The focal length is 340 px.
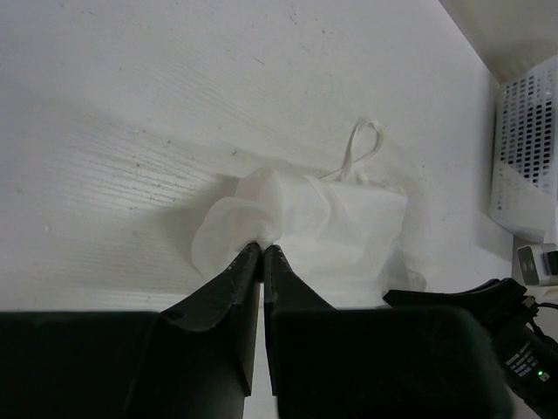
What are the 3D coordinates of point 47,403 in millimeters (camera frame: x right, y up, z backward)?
(-20, -16, -29)

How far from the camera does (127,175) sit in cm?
22.3

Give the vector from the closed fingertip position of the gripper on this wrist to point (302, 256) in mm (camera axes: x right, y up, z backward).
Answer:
(32, -21, -157)

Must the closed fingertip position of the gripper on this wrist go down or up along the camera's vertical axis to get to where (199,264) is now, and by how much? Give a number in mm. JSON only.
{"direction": "down", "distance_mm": 20}

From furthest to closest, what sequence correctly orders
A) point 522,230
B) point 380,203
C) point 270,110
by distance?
1. point 522,230
2. point 380,203
3. point 270,110

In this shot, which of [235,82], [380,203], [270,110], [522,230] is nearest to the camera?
[235,82]

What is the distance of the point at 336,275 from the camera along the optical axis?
34.4 centimetres

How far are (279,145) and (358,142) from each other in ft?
0.388

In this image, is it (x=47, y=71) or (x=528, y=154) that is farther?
(x=528, y=154)

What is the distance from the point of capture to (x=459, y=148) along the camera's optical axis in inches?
21.74

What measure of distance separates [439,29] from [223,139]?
44.5 centimetres

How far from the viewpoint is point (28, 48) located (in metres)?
0.190

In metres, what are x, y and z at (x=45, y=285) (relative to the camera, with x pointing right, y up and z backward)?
(-0.131, -0.041, -0.194)

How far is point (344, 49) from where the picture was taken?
368 mm

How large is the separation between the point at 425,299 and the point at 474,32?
513mm

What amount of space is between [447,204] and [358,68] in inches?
10.49

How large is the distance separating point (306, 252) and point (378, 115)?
0.206 m

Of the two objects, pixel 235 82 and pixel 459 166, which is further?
pixel 459 166

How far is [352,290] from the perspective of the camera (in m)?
0.364

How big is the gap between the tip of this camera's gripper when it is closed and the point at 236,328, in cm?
7.3

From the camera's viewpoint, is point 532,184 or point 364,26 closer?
point 364,26

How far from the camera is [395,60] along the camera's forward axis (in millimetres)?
433

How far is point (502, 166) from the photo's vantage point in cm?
61.8

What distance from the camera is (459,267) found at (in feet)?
1.789

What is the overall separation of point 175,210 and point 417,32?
0.433 metres

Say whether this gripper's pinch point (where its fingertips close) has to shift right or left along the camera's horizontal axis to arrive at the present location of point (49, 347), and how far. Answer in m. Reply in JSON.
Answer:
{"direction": "left", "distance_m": 0.017}

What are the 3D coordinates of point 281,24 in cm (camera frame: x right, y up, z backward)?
(0.8, 17.5, -31.1)
